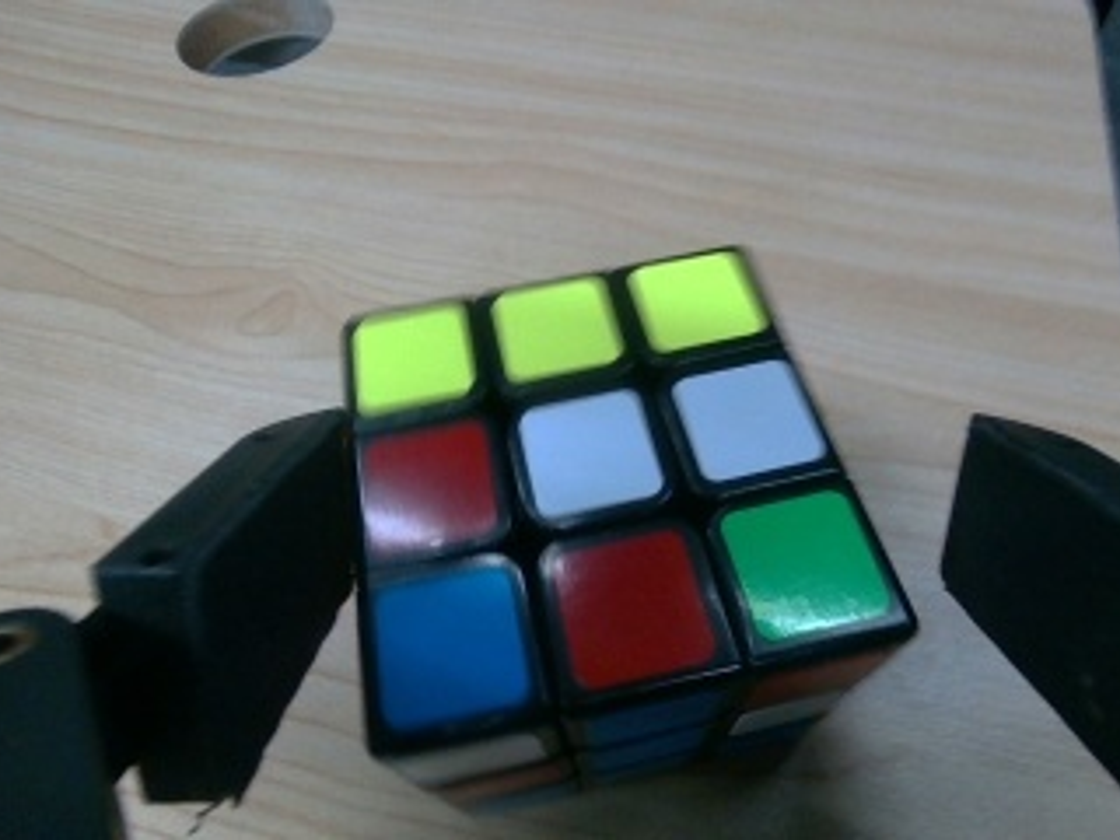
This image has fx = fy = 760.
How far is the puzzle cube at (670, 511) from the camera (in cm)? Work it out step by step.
True size ~ 5.1 cm
Edge pixels: (361, 570), (846, 479)
Apparent size = sqrt((846 - 361)**2 + (570 - 479)**2) = 493 px
Distance = focal length * true size / apparent size = 760 * 5.1 / 493 = 7.9 cm
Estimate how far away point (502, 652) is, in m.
0.07
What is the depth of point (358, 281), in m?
0.18
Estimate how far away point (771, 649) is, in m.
0.07
